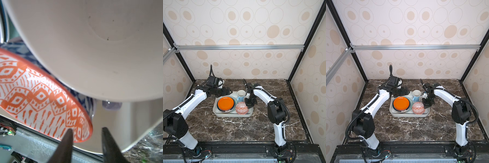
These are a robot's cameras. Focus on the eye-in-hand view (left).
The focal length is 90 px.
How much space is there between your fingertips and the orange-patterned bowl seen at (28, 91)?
3.3 inches
